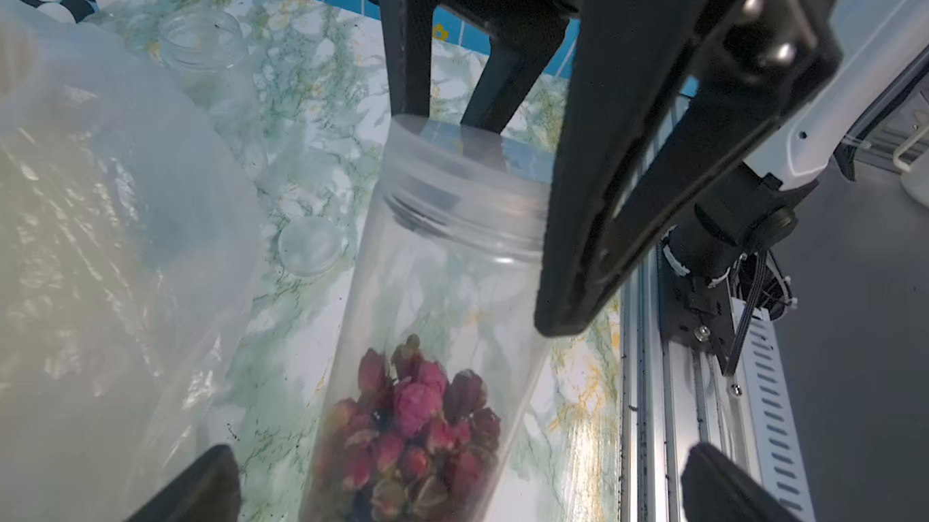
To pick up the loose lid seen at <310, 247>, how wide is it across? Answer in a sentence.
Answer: A grasp on the loose lid seen at <310, 247> requires a jaw opening of about 6.3 centimetres.
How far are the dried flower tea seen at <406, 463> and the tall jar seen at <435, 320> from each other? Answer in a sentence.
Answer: As the crow flies, the dried flower tea seen at <406, 463> to the tall jar seen at <435, 320> is 4.0 centimetres.
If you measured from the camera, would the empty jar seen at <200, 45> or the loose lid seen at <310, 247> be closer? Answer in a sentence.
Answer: When the empty jar seen at <200, 45> and the loose lid seen at <310, 247> are compared by distance to the camera, the closer is the loose lid.
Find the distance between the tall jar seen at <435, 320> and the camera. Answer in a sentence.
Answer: The estimated depth of the tall jar seen at <435, 320> from the camera is 10.8 centimetres.
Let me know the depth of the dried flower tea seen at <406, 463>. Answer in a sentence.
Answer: The dried flower tea seen at <406, 463> sits 11.9 centimetres from the camera.
